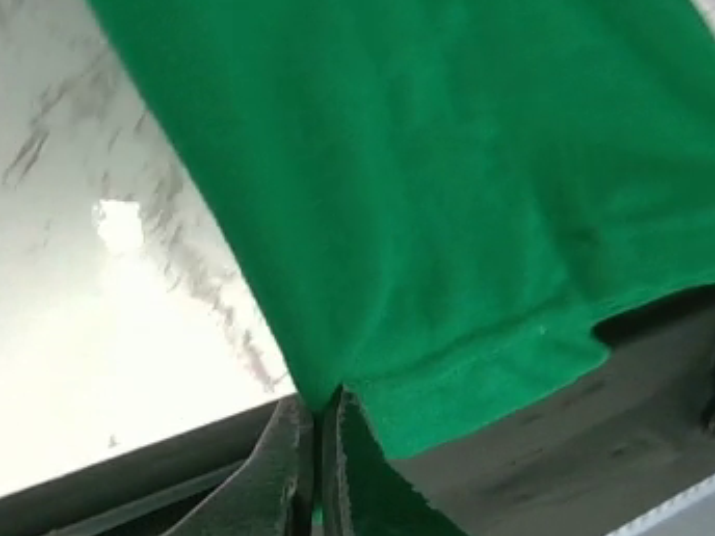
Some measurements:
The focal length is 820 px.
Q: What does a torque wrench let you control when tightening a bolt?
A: How much turning force is applied
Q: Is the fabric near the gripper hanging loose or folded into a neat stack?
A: It is spread out loosely, with its lower part hanging over the edge of the surface.
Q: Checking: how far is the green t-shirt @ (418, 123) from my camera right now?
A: approx. 258 millimetres
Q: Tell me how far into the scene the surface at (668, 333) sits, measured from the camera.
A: approx. 391 millimetres
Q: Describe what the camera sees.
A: A large piece of green cloth lies across a shiny white surface with grey veins and hangs past its edge. The tips of a dark gripper are at the bottom, by the edge of the cloth. A darker grey area lies beyond the edge of the surface.
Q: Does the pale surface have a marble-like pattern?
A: Yes, it has grey streaks like marble.
